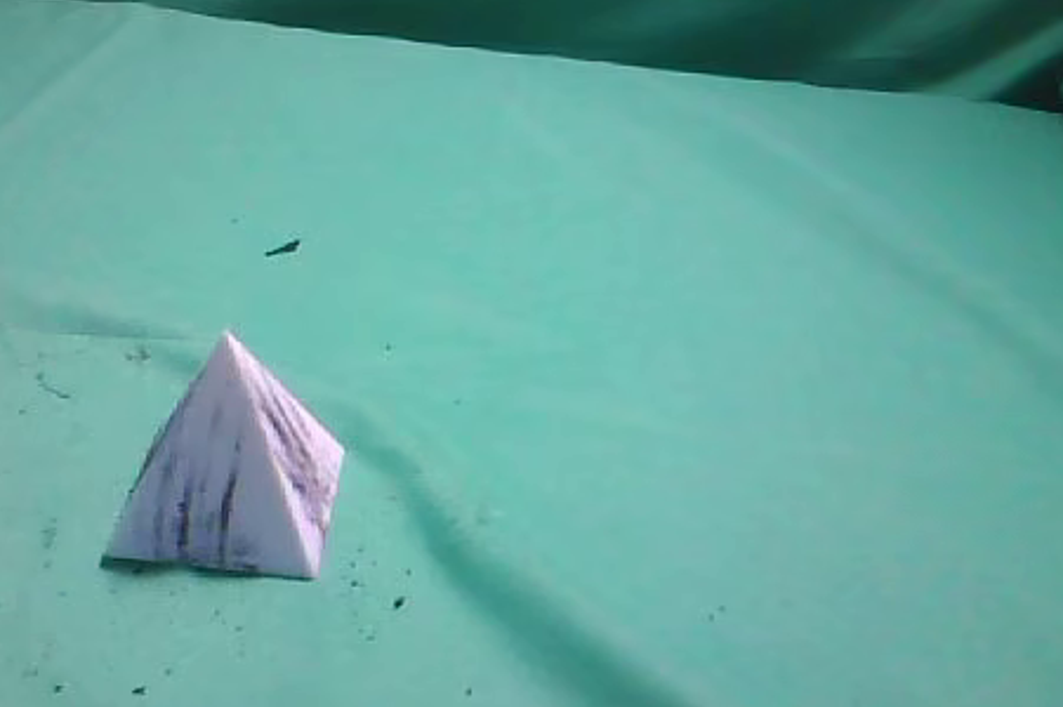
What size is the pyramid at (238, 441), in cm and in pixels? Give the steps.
Actual size ≈ 5.8 cm
Edge pixels: (211, 566), (257, 361)
Size in pixels = sqrt((257 - 211)^2 + (566 - 361)^2) = 210 px
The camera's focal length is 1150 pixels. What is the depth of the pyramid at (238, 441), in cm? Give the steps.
Depth = focal length * actual size / size in pixels = 1150 * 5.8 / 210 = 31.8 cm
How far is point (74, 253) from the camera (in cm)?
45.7
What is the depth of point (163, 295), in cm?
43.5
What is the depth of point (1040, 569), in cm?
33.1
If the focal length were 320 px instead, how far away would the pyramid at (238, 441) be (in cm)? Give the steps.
Depth = focal length * actual size / size in pixels = 320 * 5.8 / 210 = 8.8 cm
